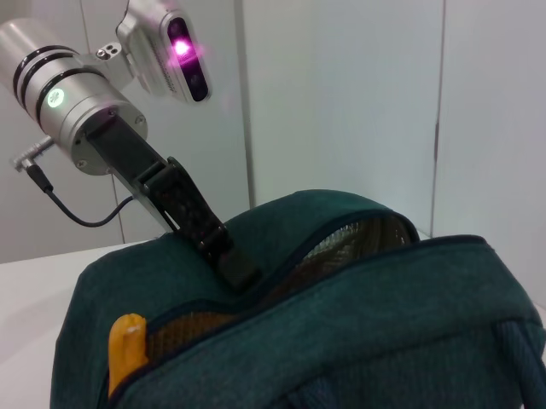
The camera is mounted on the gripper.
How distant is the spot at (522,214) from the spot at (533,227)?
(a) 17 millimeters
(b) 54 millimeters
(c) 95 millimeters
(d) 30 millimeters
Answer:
(a)
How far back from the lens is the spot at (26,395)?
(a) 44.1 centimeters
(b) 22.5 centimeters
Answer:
(a)
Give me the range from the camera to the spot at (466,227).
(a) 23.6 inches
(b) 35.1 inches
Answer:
(a)
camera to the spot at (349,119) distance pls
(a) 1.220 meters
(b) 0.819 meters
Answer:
(b)
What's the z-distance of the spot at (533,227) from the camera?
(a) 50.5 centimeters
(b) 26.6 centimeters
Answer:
(a)
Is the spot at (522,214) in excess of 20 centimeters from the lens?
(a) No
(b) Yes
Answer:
(b)
